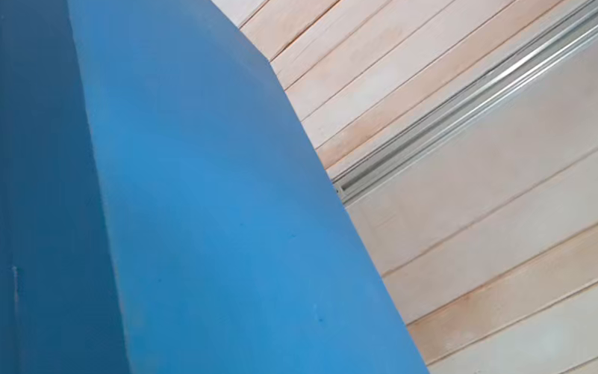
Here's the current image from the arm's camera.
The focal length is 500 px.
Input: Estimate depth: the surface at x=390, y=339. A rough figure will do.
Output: ~28 centimeters
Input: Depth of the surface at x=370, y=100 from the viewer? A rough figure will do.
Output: ~71 centimeters
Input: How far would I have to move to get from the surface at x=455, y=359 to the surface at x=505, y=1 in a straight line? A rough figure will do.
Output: ~42 centimeters
